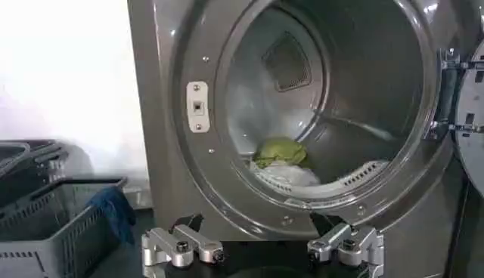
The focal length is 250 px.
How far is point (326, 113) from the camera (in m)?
0.127
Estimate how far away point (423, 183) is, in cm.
6.9
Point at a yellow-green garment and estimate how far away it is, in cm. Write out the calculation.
Position in the image: (280, 149)
Edges: (256, 154), (305, 149)
Size in pixels = √((305 − 256)² + (154 − 149)²) = 49 px
Real size ≈ 2.4 cm
Distance from the camera = focal length × real size / size in pixels = 250 × 2.4 / 49 = 12.2 cm
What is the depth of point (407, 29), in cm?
6.4
